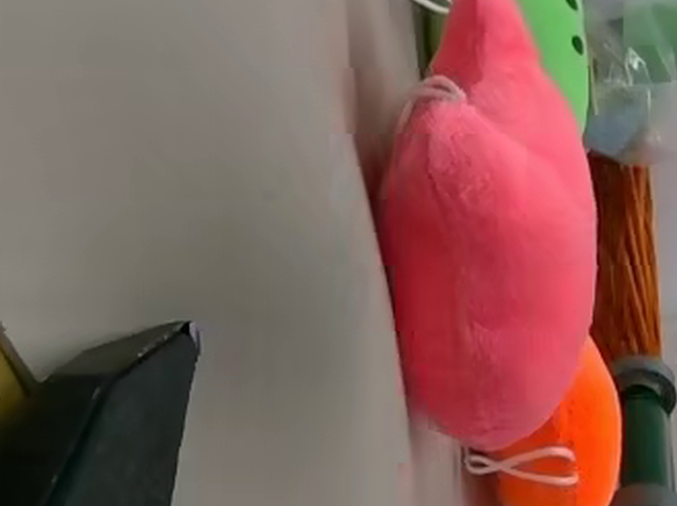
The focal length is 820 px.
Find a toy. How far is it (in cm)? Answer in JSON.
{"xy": [484, 200], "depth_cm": 15.9}
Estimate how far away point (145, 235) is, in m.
0.099
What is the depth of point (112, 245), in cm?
9.4
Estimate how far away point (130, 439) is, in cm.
7.8
